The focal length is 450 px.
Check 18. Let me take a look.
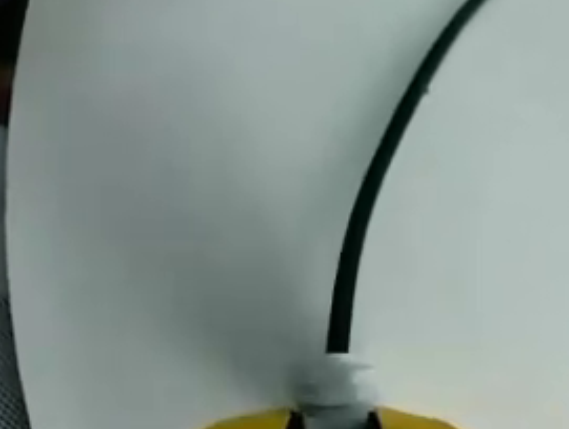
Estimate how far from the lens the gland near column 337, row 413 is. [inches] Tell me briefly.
It's roughly 4.2 in from the lens.

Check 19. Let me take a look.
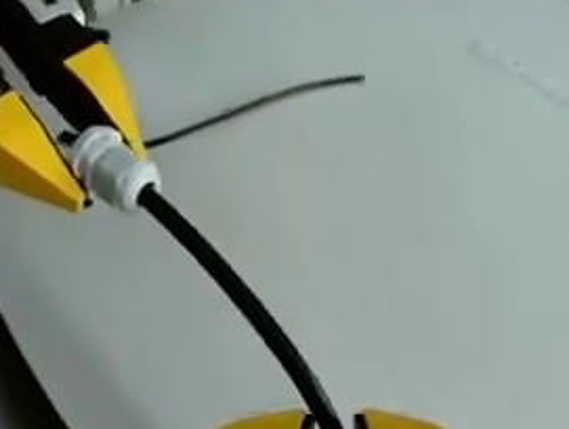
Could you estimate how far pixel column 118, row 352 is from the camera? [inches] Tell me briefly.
The camera is 10.0 in from pixel column 118, row 352.

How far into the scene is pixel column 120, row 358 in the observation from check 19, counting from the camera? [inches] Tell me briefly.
9.9 in or so.

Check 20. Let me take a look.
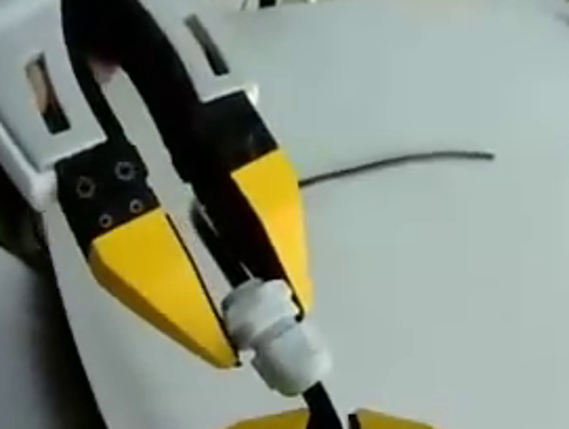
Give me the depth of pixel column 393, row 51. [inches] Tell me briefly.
The depth is 21.4 in.

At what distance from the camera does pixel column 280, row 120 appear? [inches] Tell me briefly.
About 16.8 in.

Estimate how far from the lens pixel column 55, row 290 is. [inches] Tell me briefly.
Depth: 12.5 in.

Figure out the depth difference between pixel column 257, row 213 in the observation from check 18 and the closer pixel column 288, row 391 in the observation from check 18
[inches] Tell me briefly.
Pixel column 257, row 213 in the observation from check 18 is farther by 1.0 in.

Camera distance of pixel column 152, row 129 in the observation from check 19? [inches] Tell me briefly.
It's about 15.6 in away.

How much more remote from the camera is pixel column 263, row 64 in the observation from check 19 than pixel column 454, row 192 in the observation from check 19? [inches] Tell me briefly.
Around 5.0 in deeper.

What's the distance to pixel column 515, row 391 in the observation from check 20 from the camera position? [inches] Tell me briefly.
Approximately 9.9 in.

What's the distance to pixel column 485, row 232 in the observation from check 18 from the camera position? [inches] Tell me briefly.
The camera is 5.1 in from pixel column 485, row 232 in the observation from check 18.

